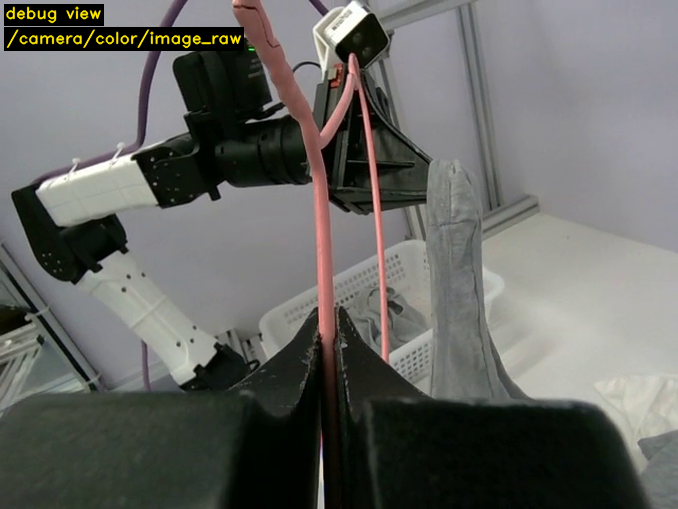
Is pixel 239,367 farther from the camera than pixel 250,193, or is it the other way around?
pixel 250,193

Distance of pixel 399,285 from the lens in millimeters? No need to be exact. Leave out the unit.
819

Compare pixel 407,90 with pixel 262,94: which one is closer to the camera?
pixel 262,94

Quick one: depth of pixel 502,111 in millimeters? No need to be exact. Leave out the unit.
932

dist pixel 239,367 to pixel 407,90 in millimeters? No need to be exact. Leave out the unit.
659

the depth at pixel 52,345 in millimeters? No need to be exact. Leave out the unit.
765

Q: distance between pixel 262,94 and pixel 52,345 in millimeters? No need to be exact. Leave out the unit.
697

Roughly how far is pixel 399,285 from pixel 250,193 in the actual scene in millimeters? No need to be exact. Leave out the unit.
351

